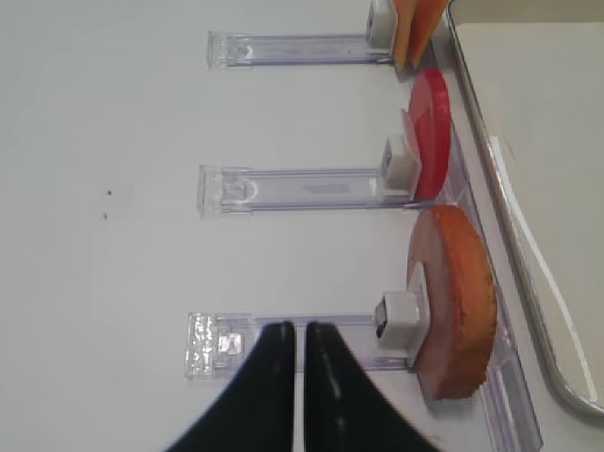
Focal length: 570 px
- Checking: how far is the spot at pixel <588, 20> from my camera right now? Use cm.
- 46.1 cm
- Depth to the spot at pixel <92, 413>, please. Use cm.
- 30.1 cm
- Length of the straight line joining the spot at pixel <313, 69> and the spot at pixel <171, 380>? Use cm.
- 26.0 cm
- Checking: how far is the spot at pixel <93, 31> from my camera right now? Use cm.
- 47.2 cm
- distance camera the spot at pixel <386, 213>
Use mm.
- 365 mm
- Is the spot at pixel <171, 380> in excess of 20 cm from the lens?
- Yes
